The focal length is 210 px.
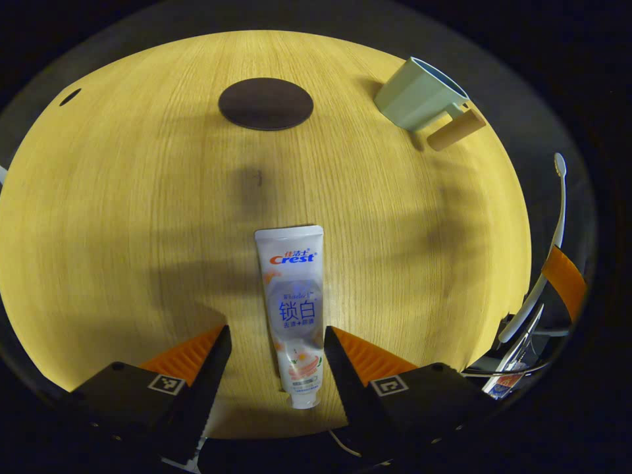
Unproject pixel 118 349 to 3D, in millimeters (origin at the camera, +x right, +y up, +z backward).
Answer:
(-164, -114, -94)

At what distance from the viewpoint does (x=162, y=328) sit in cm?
11.2

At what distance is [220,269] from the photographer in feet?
0.433

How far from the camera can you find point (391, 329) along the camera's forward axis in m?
0.166

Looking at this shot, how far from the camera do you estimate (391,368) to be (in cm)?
8.8

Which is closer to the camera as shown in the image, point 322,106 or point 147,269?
point 147,269

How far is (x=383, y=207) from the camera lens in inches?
6.91

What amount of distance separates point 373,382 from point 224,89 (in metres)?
0.284

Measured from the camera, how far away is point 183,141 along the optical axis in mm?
132

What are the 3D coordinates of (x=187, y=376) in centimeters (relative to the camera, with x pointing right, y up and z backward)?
(-5.9, -7.9, -6.6)

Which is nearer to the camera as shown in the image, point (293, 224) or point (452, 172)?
point (293, 224)

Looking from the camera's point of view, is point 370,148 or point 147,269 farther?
point 370,148

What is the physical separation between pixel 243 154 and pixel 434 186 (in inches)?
7.69

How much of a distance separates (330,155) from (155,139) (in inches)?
6.11

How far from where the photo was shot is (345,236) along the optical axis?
16.3 cm

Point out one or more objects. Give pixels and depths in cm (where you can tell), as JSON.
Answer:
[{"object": "white toothpaste tube", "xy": [294, 309], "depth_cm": 13.7}, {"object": "dark round coaster", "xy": [265, 103], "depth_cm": 15.7}, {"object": "wooden desktop", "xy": [120, 217], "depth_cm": 11.0}, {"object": "toothbrush", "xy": [561, 220]}]

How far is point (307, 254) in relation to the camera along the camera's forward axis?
145 millimetres

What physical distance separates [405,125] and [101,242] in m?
0.330
